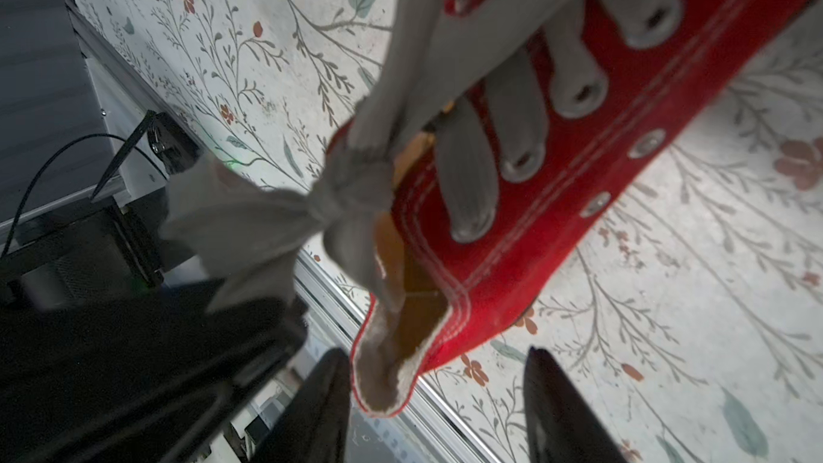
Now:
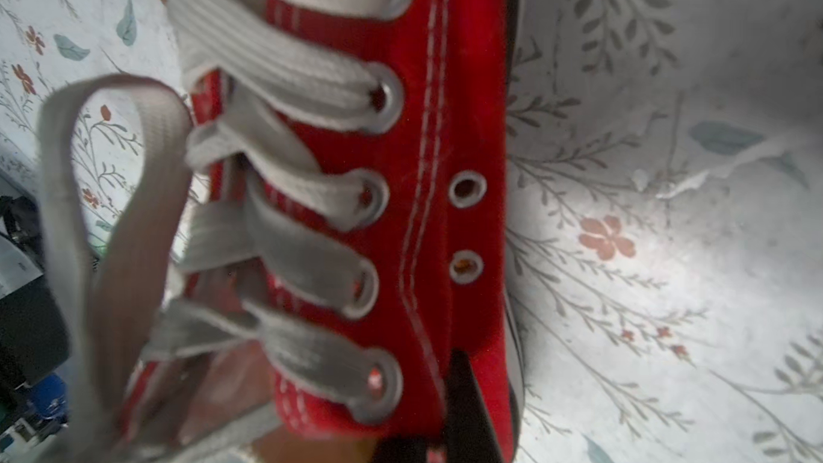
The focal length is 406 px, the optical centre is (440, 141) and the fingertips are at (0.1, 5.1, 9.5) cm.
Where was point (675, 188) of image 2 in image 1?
out of view
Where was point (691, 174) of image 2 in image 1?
out of view
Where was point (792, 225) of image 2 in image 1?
out of view
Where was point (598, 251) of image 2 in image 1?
[797, 179]
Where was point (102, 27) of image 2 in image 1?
out of view
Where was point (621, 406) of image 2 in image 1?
[780, 359]
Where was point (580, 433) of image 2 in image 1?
[719, 385]
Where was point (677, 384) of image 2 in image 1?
out of view
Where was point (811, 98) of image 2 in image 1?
out of view
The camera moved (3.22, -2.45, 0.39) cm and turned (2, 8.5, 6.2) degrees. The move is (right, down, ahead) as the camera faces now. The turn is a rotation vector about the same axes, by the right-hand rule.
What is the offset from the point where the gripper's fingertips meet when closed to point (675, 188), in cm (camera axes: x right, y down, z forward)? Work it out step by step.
In image 1: out of view, so can't triangulate
Estimated depth ≈ 9.6 cm
Right of the camera = (x − centre x) × depth ÷ focal length = (675 − 440) × 9.6 ÷ 406 = 5.6 cm
Down from the camera = (y − centre y) × depth ÷ focal length = (188 − 141) × 9.6 ÷ 406 = 1.1 cm
From the fingertips = (right, down, depth) − fingertips = (5.6, 1.1, 9.6) − (0.1, 5.1, 9.5) = (5.5, -4.0, 0.1) cm
Would the fingertips close on that exact spot? no
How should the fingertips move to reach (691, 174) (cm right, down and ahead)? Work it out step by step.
In image 1: out of view, so can't triangulate
Estimated depth ≈ 9.3 cm
Right of the camera = (x − centre x) × depth ÷ focal length = (691 − 440) × 9.3 ÷ 406 = 5.7 cm
Down from the camera = (y − centre y) × depth ÷ focal length = (174 − 141) × 9.3 ÷ 406 = 0.8 cm
From the fingertips = (right, down, depth) − fingertips = (5.7, 0.8, 9.3) − (0.1, 5.1, 9.5) = (5.6, -4.3, -0.2) cm
Would the fingertips close on that exact spot? no
